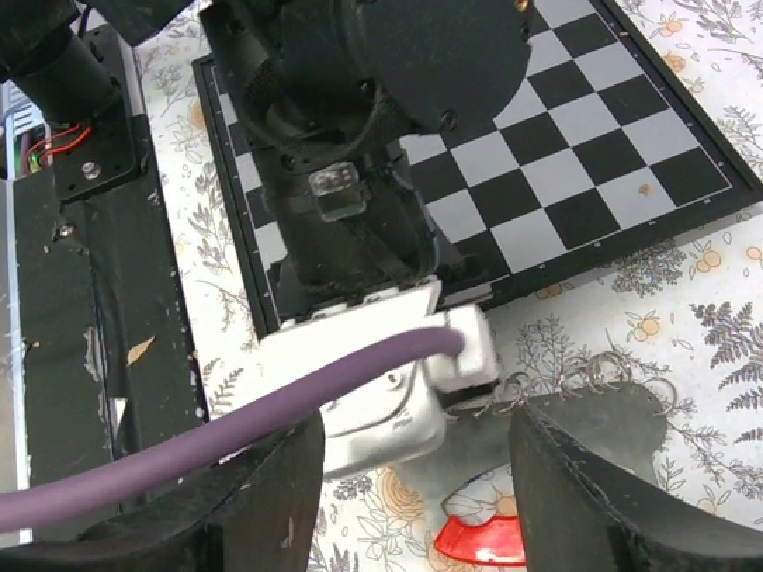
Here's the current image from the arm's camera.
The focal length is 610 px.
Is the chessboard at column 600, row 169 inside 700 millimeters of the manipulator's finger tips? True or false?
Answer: True.
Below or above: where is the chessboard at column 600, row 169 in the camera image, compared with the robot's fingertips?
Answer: Above.
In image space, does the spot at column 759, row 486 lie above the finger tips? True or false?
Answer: False.
